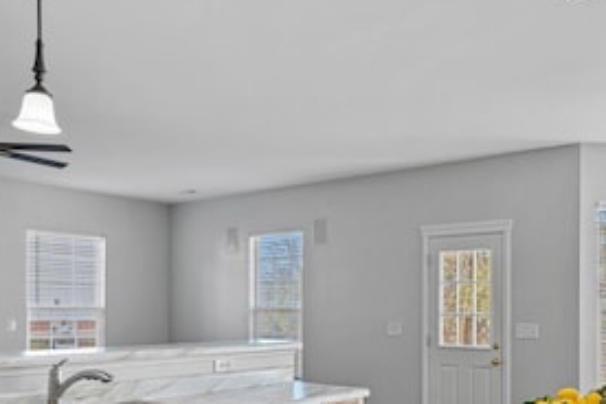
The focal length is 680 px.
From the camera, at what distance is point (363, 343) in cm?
678

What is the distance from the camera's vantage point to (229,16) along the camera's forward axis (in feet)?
11.5

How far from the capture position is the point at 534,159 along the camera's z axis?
572cm

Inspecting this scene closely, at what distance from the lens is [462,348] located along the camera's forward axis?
594 cm

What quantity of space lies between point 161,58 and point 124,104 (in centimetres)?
102

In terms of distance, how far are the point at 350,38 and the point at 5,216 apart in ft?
17.3

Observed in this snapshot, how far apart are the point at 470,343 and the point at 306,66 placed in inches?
120

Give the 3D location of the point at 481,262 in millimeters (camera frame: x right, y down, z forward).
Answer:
(1604, 533, 5962)

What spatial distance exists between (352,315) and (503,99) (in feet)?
10.5

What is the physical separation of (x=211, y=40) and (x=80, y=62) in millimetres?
894

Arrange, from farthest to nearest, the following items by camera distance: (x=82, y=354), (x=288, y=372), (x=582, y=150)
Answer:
(x=582, y=150), (x=288, y=372), (x=82, y=354)

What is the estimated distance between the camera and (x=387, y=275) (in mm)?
6661

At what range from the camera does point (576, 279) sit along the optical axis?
528 cm

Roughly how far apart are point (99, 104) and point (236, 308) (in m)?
3.72

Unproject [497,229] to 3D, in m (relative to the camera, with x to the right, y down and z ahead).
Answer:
(1.71, 0.23, 5.86)

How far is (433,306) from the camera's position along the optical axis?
6220 millimetres

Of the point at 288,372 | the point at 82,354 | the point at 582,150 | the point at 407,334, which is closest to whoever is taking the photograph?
the point at 82,354

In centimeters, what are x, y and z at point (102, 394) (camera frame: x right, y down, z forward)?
(-91, 90, 333)

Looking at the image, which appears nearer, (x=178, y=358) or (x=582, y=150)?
(x=178, y=358)

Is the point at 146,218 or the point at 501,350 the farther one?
the point at 146,218

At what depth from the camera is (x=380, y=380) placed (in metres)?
6.55

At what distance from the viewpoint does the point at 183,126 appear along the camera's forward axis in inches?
221

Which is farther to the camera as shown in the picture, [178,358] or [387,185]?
[387,185]
